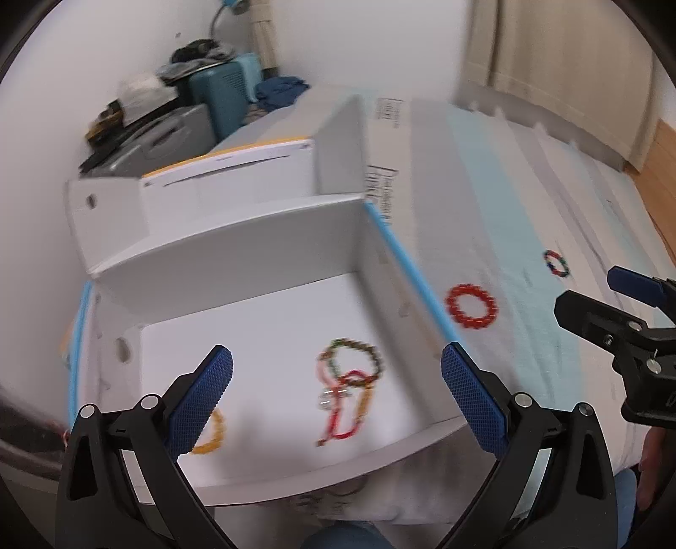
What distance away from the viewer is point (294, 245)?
11.13 inches

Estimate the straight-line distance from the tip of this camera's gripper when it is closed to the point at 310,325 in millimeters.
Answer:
176

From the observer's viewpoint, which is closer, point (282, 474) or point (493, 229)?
point (282, 474)

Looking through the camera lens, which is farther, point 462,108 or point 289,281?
point 462,108

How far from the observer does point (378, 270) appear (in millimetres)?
280

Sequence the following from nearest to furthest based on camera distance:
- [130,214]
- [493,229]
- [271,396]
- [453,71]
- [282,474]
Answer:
[282,474]
[271,396]
[130,214]
[493,229]
[453,71]

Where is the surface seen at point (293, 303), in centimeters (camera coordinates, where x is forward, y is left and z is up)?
(32.0, 5.3, -3.3)

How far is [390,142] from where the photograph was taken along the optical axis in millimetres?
660

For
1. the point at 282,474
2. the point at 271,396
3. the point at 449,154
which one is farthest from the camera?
the point at 449,154

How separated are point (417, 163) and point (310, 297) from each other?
1.512ft

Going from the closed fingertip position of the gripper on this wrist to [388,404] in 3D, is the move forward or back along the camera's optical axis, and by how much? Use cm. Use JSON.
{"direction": "forward", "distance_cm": 11.4}

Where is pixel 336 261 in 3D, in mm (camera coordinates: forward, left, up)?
(325, 0, 20)

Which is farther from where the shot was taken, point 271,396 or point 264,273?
point 264,273

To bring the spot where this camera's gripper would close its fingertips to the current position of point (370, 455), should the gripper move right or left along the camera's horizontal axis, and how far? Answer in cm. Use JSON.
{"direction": "right", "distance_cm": 3.3}

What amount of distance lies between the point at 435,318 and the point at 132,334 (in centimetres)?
35.8

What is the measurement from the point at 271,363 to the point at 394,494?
0.20 meters

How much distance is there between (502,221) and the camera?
0.44m

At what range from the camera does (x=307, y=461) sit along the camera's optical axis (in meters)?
0.21

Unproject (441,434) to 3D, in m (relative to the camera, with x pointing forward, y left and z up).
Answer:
(0.141, -0.071, -0.106)

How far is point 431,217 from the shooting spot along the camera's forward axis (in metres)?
0.44

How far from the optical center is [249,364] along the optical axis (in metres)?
0.27

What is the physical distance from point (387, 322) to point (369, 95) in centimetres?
99.9

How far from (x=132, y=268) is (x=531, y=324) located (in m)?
0.52

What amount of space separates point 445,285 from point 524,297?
0.14m

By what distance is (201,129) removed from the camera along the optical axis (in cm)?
67.1

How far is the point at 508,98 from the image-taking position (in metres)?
0.79

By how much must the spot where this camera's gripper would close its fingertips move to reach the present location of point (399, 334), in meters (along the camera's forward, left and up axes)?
(0.136, -0.068, -0.026)
